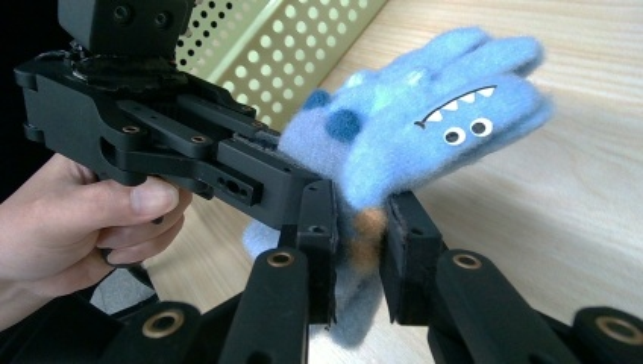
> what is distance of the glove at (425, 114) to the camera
About 3.8 in.
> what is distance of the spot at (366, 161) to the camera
About 3.8 in.
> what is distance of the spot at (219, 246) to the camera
About 11.5 in.
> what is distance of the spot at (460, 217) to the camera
About 7.5 in.
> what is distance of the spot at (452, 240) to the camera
About 7.4 in.
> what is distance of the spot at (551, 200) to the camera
About 6.6 in.
